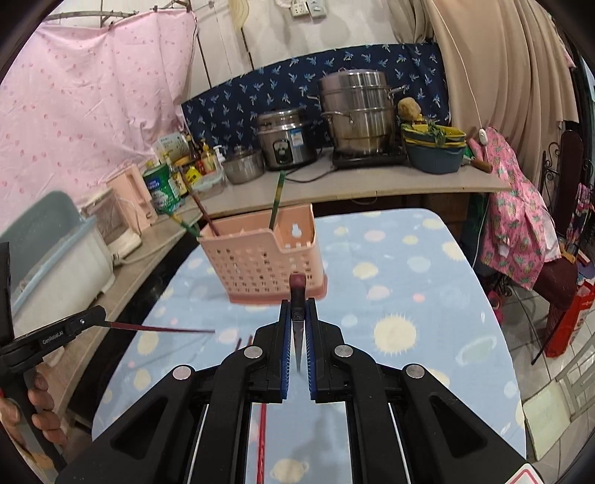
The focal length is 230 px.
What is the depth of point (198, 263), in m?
0.570
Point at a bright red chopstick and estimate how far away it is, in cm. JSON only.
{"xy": [261, 427], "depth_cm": 22.1}
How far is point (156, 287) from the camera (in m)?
0.648
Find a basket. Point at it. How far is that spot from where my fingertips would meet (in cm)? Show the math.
Where the fingertips would meet: at (301, 313), depth ≈ 12.9 cm
Basket: at (253, 259), depth ≈ 34.7 cm
Ahead = object depth - fingertip depth = 34.7 - 12.9 = 21.8 cm
Right of the fingertips ≈ -7.1 cm
Down from the fingertips ≈ -2.2 cm
Straight-line distance = sqrt(ahead^2 + right^2 + down^2) = sqrt(21.8^2 + (-7.1)^2 + (-2.2)^2) = 23.0 cm
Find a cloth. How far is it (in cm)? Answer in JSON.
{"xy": [405, 298], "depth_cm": 33.4}
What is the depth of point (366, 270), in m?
0.409
